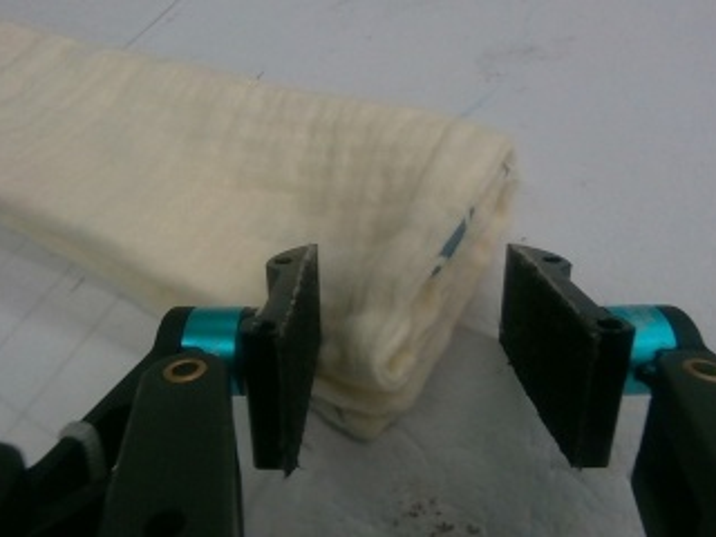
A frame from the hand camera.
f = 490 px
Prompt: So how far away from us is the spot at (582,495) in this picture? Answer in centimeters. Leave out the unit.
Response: 9.0

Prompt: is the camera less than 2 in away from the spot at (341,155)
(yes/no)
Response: no

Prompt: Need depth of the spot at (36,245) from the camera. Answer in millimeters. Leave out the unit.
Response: 128

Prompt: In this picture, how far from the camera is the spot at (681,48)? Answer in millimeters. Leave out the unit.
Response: 148

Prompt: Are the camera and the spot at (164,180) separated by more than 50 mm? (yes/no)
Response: yes

